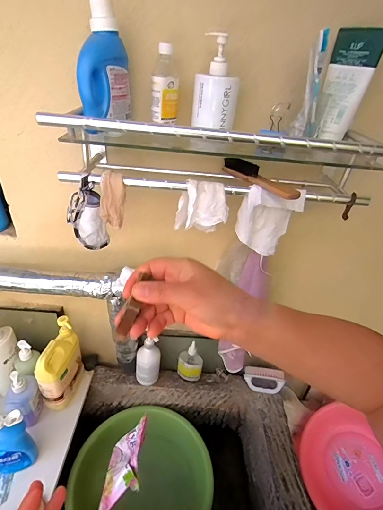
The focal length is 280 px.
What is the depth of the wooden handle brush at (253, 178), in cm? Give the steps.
Edges: (224, 161), (300, 195)
True size across the line of sight ≈ 15.9 cm
Size in the image = √((300 − 224)² + (195 − 161)²) = 83 px
Distance = focal length × true size ÷ size in the image = 280 × 15.9 ÷ 83 = 53.6 cm
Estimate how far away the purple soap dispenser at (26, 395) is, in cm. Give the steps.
Edges: (27, 375), (27, 427)
True size across the line of sight ≈ 13.9 cm
Size in the image = 427 − 375 = 52 px
Distance = focal length × true size ÷ size in the image = 280 × 13.9 ÷ 52 = 74.8 cm
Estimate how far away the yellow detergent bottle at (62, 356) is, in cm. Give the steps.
Edges: (64, 315), (55, 409)
True size across the line of sight ≈ 27.0 cm
Size in the image = √((64 − 55)² + (409 − 315)²) = 94 px
Distance = focal length × true size ÷ size in the image = 280 × 27.0 ÷ 94 = 80.4 cm
